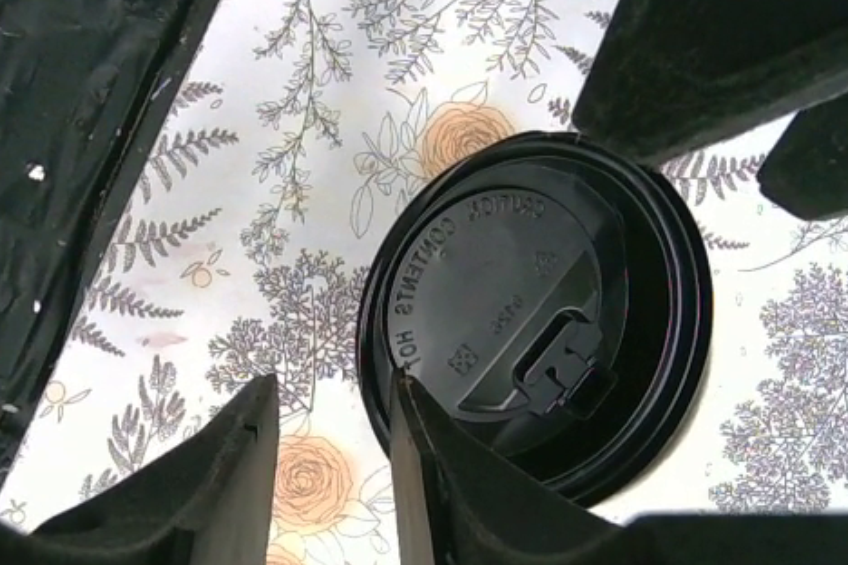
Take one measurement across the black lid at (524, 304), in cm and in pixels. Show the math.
True span: about 8.5 cm
Endpoints: (373, 263), (706, 354)
Span in the image = sqrt((706 - 373)^2 + (354 - 263)^2) = 345 px
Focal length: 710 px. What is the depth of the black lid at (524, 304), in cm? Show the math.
Distance from the camera = focal length * true span / span in the image = 710 * 8.5 / 345 = 17.5 cm
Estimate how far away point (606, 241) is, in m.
0.173
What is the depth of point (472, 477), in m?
0.092
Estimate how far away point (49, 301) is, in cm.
28.1
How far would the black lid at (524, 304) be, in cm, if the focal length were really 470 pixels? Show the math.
Distance from the camera = focal length * true span / span in the image = 470 * 8.5 / 345 = 11.6 cm
